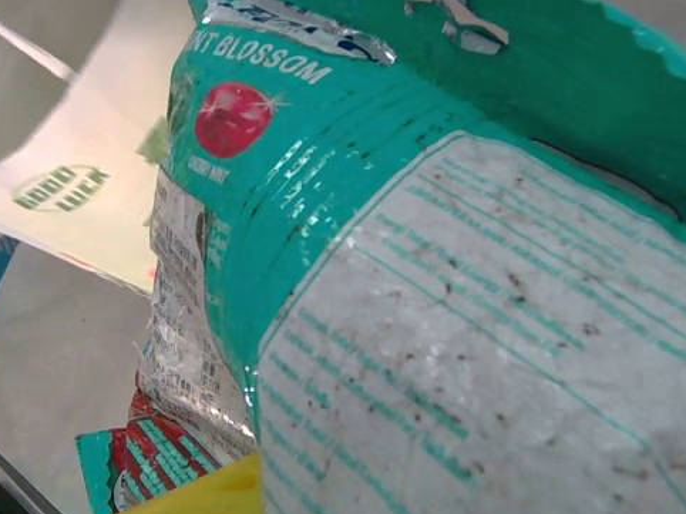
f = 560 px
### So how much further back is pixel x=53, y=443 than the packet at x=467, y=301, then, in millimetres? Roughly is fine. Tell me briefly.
The additional distance from the camera to pixel x=53, y=443, beyond the packet at x=467, y=301, is 441 millimeters.

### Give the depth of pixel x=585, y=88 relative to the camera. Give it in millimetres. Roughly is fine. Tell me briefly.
The estimated depth of pixel x=585, y=88 from the camera is 68 millimeters.

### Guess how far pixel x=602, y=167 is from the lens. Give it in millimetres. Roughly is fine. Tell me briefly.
The distance from the camera to pixel x=602, y=167 is 70 millimeters.

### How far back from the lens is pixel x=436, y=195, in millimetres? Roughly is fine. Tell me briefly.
The camera sees pixel x=436, y=195 at a depth of 66 millimeters.

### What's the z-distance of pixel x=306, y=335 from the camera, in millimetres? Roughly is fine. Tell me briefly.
Pixel x=306, y=335 has a depth from the camera of 62 millimeters.

